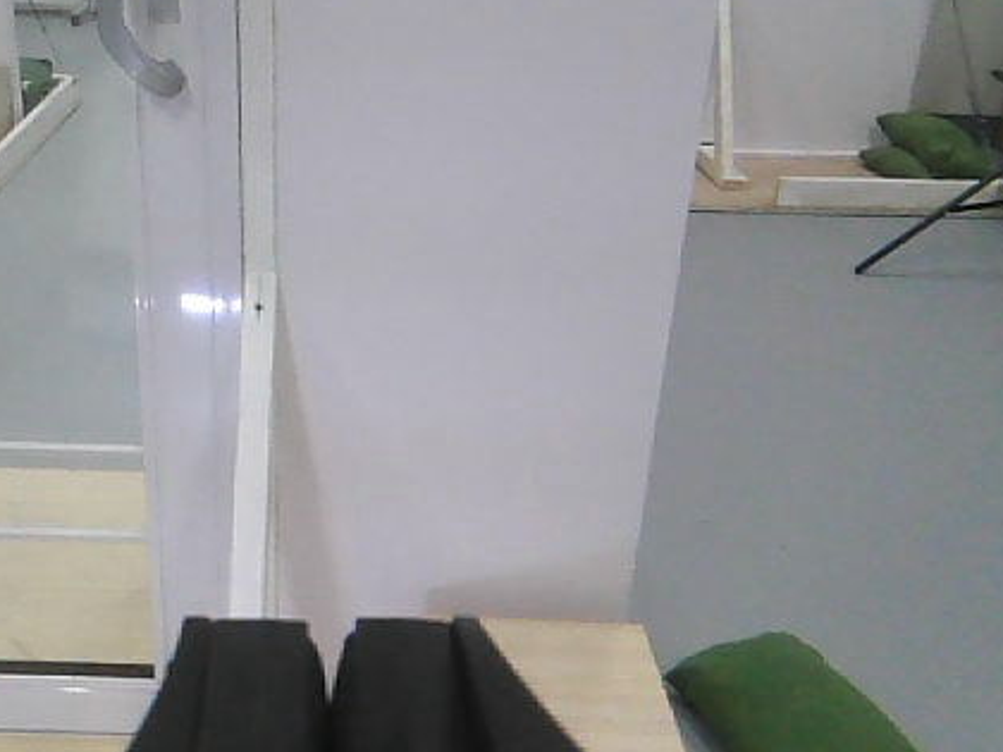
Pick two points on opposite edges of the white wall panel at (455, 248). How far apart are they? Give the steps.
Physical size ≈ 37.4 cm
Edges: (280, 248), (681, 248)
Apparent size = 681 − 280 = 401 px
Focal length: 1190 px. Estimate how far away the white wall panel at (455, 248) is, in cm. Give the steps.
Depth = focal length × physical size / apparent size = 1190 × 37.4 / 401 = 111.0 cm
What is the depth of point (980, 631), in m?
1.600
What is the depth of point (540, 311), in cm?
115.4
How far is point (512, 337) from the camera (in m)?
1.167
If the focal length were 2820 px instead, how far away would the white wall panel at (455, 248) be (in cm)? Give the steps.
Depth = focal length × physical size / apparent size = 2820 × 37.4 / 401 = 263.0 cm
